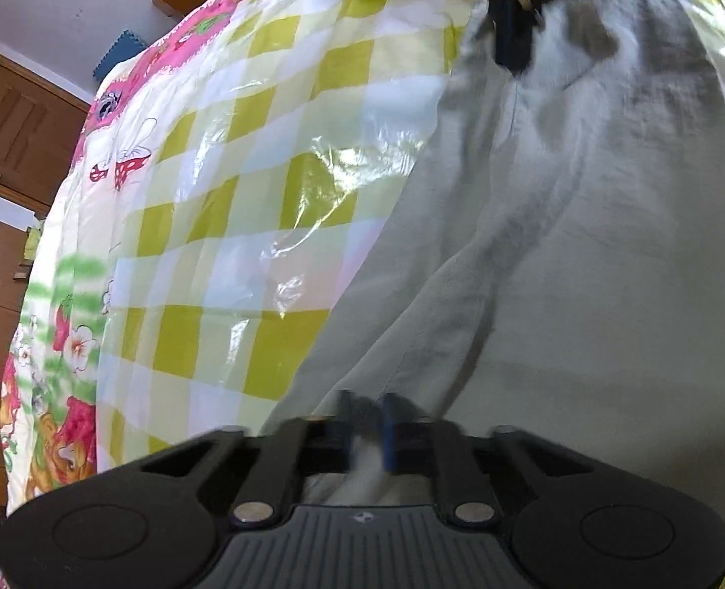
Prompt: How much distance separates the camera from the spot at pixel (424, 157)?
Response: 20.3 centimetres or so.

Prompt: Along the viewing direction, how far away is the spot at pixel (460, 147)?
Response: That's 19.2 centimetres.

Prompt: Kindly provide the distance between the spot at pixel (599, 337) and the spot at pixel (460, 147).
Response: approx 12.3 centimetres

